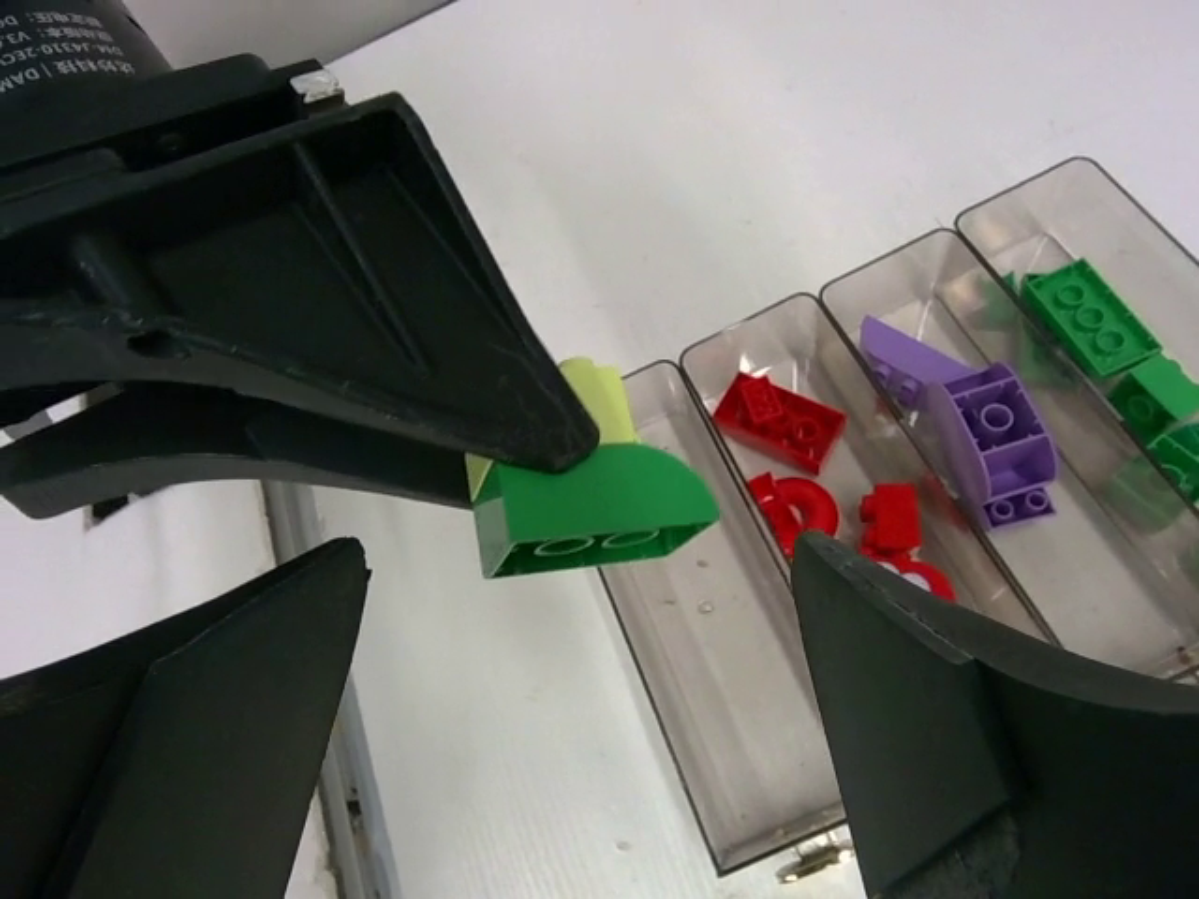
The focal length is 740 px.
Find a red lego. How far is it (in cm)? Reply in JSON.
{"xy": [772, 420], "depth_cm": 39.3}
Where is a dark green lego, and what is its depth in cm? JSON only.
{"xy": [1106, 338], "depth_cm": 37.6}
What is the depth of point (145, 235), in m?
0.131
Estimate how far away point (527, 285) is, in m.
0.496
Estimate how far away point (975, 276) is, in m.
0.382
